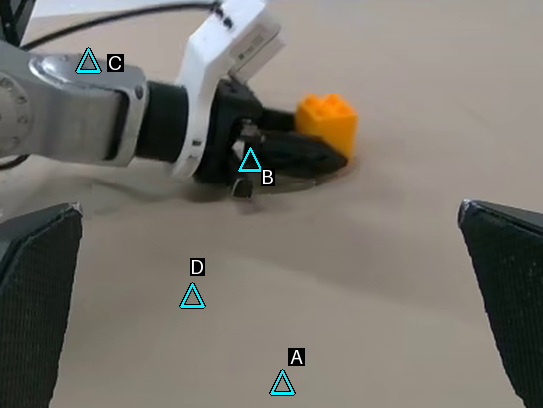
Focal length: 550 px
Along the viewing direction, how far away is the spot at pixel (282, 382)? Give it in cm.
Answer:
23.8 cm
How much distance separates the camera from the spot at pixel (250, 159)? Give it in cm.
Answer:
34.5 cm
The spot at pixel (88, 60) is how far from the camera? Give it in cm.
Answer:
29.6 cm
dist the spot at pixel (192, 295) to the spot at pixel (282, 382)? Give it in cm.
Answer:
6.6 cm
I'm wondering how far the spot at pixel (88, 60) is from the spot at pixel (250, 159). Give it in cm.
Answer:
11.4 cm
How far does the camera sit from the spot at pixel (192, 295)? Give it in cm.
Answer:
27.8 cm
